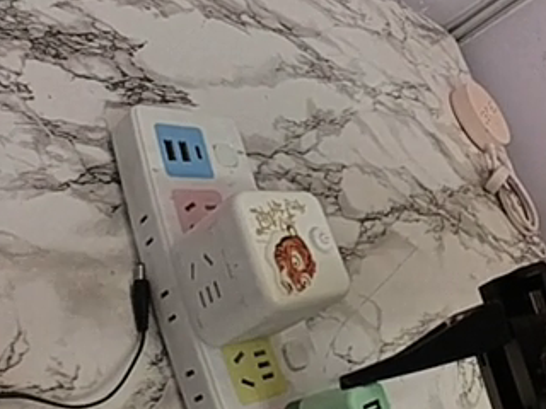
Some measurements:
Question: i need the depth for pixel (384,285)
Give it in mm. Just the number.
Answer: 442

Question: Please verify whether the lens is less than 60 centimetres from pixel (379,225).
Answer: Yep

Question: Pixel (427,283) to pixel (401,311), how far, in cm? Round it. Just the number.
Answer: 6

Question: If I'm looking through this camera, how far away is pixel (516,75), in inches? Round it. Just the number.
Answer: 33

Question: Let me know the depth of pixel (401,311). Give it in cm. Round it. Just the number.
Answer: 44

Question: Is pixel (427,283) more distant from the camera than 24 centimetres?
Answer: Yep

